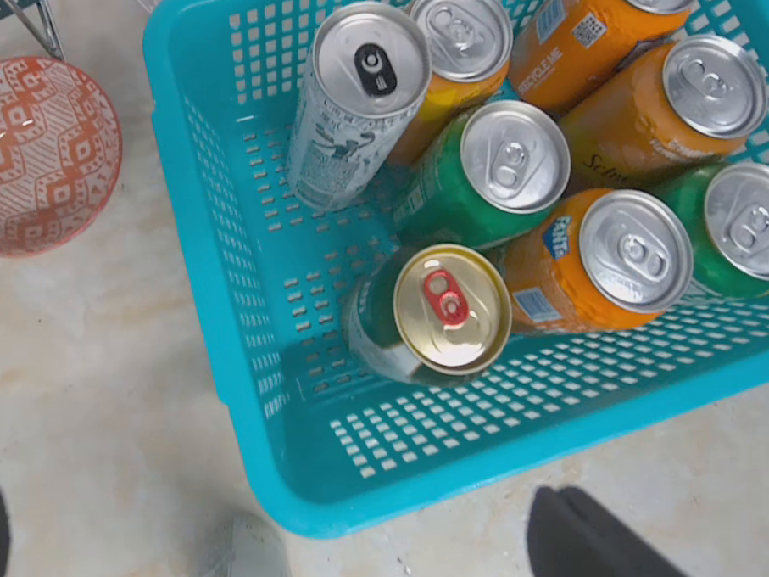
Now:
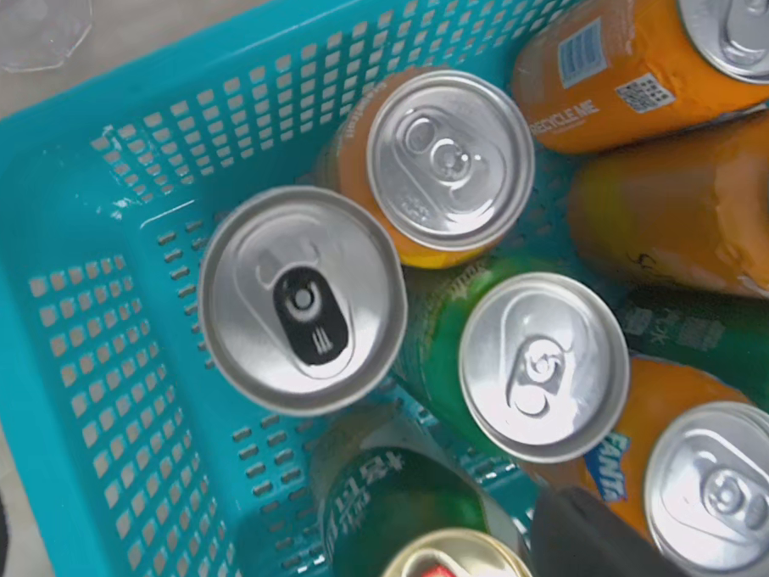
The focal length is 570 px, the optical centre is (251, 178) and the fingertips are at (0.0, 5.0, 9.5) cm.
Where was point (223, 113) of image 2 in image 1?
[310, 24]
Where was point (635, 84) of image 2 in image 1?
[582, 23]
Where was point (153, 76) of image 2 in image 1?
out of view
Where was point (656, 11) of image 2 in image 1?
out of view
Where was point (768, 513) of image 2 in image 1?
[664, 266]
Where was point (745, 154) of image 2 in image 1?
[649, 62]
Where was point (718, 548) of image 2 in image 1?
[631, 286]
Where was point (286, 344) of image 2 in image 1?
[359, 83]
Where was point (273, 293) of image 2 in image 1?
[355, 54]
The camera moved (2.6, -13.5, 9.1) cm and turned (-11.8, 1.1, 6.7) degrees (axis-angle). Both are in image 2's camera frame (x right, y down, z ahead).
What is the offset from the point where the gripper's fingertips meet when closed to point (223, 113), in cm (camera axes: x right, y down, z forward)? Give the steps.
Match in image 1: (310, 24)
Lens distortion: small
Without the rotation = (310, 24) rotated by (11.8, -1.1, -6.7) degrees = (276, -117)
Shift in y = -117 - 113 = -230 px
Pixels from centre = -117 - 178 = -295 px
Depth = (focal length * move down - pixels from centre * move ahead) / shift = (570 * (-13.5) - (-295) * 9.1) / (-230) = (-7695 - (-2684.5)) / (-230) = -5010.5 / (-230) = 21.8 cm
Right of the camera ≈ -1.1 cm
Down from the camera ≈ -2.3 cm
From the fingertips = (right, down, depth) - fingertips = (-1.1, -2.3, 21.8) - (0.0, 5.0, 9.5) = (-1.1, -7.3, 12.3) cm
Between the fingers? no
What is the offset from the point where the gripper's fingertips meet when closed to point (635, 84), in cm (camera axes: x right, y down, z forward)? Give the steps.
Match in image 1: (582, 23)
Lens distortion: small
Without the rotation = (582, 23) rotated by (11.8, -1.1, -6.7) degrees = (567, -151)
Shift in y = -151 - 84 = -235 px
Pixels from centre = -151 - 178 = -329 px
Depth = (focal length * move down - pixels from centre * move ahead) / shift = (570 * (-13.5) - (-329) * 9.1) / (-235) = (-7695 - (-2993.9)) / (-235) = -4701.1 / (-235) = 20.0 cm
Right of the camera ≈ 13.5 cm
Down from the camera ≈ -3.1 cm
From the fingertips = (right, down, depth) - fingertips = (13.5, -3.1, 20.0) - (0.0, 5.0, 9.5) = (13.5, -8.1, 10.5) cm
Between the fingers? no
